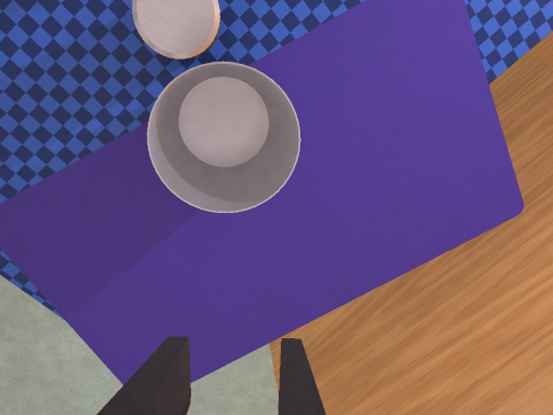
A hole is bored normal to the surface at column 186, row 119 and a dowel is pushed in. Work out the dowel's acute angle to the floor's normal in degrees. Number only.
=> 0
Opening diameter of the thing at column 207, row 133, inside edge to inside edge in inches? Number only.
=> 5
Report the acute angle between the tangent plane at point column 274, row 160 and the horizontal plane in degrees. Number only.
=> 80
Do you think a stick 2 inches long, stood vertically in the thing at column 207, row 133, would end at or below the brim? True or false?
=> True
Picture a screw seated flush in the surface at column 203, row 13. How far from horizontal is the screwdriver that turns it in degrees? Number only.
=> 90
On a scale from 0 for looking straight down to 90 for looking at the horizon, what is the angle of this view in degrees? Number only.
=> 22
